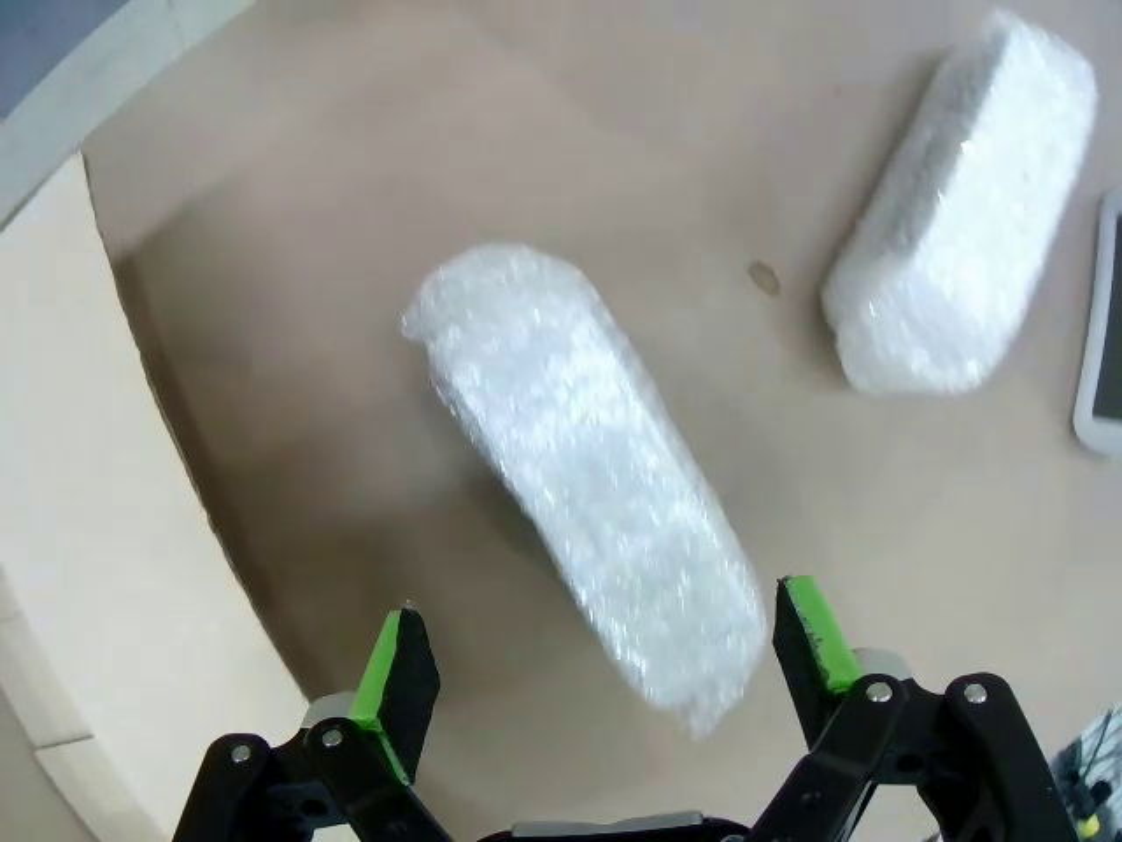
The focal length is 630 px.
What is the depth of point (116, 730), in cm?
17.9
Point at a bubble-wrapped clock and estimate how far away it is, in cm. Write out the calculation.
Pixel: (588, 474)
Edges: (535, 526), (677, 433)
Size in pixels = √((677 - 535)² + (526 - 433)²) = 170 px
Physical size ≈ 5.3 cm
Distance = focal length · physical size / size in pixels = 630 · 5.3 / 170 = 19.6 cm
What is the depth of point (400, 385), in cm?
27.0
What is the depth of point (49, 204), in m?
0.151
